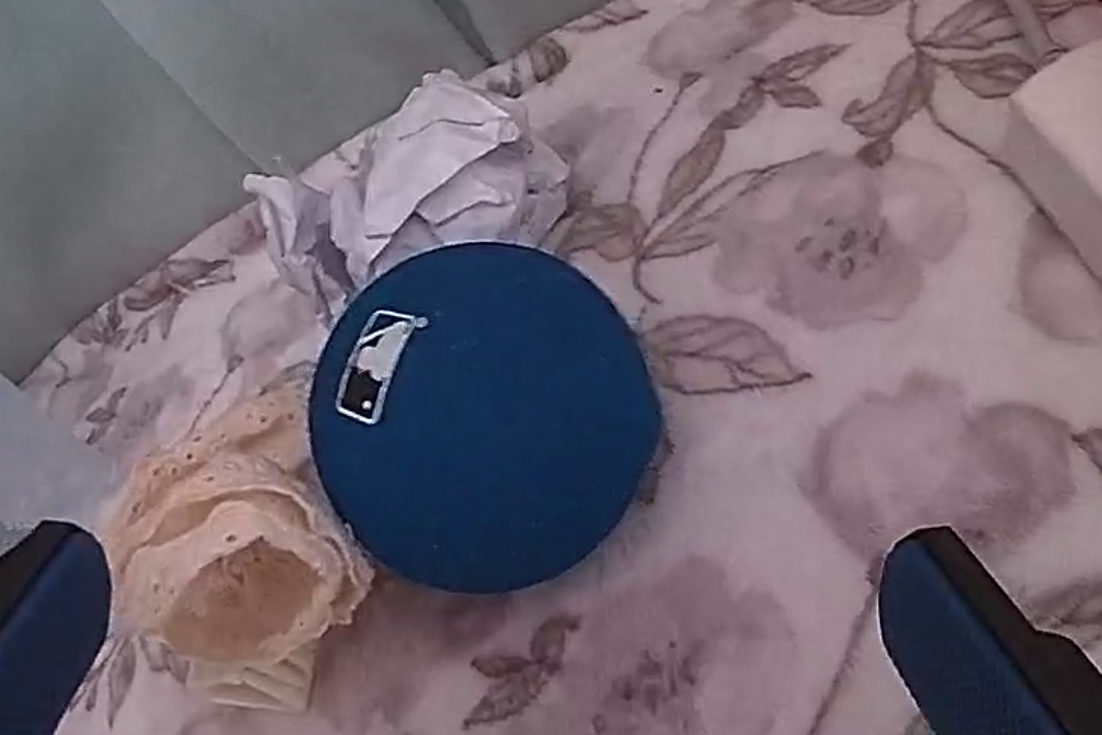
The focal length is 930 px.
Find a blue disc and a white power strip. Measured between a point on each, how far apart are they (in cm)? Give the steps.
Blue disc: at (481, 401), depth: about 17.9 cm
White power strip: at (1077, 114), depth: about 17.5 cm
Offset in the image plane: about 14.6 cm
Depth offset = 17.9 - 17.5 = 0.4 cm
Distance = sqrt(offset in the image plane^2 + depth offset^2) = sqrt(14.6^2 + 0.4^2) = 14.6 cm
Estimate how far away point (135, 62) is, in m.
0.372
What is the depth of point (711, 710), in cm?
17.3
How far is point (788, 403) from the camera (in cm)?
21.2
